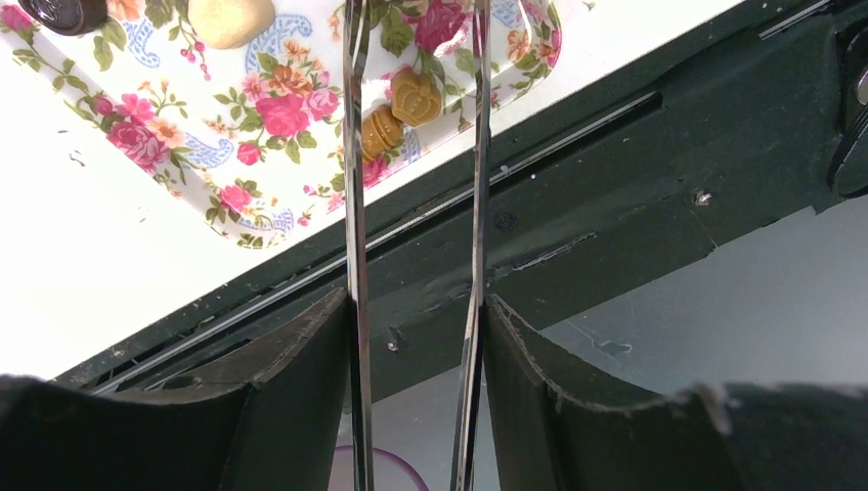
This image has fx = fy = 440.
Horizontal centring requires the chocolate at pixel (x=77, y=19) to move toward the right.
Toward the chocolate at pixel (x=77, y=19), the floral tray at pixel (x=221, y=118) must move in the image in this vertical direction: up.
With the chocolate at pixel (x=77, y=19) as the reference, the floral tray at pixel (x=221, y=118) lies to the right in the picture.
